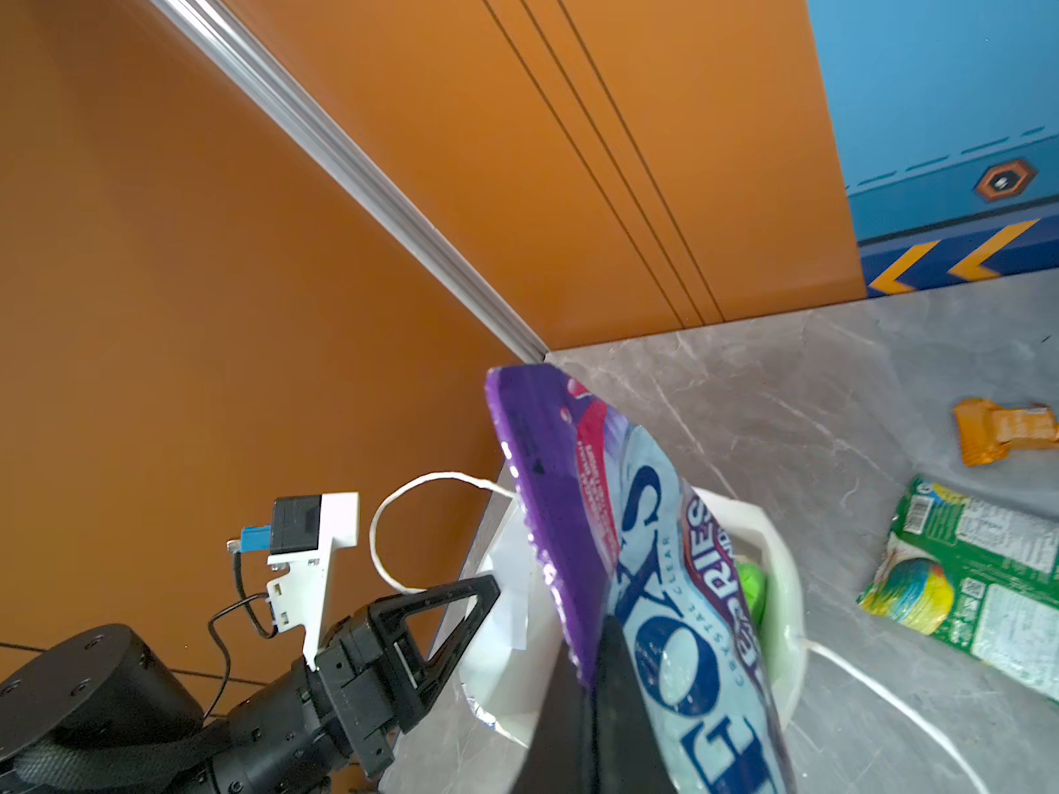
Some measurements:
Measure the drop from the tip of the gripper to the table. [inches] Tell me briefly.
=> The tool tip's height over the table is 16.9 inches.
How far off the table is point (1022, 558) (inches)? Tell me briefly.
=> Measured up from the table, point (1022, 558) is at 1.0 inches.
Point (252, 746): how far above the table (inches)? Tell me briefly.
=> Measured up from the table, point (252, 746) is at 14.6 inches.
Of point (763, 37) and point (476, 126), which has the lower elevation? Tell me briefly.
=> The one that's lower is point (763, 37).
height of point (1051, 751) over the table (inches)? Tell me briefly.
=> Relative to the table, the height of point (1051, 751) is 0.0 inches.
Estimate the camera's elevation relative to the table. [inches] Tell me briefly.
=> The lens's height over the table is 20.3 inches.
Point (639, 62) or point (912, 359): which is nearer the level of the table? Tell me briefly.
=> Of point (639, 62) and point (912, 359), point (912, 359) is lower.
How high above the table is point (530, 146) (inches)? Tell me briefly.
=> Point (530, 146) is 13.7 inches above the table.
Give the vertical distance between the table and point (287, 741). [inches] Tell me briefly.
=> Point (287, 741) is 14.2 inches above the table.
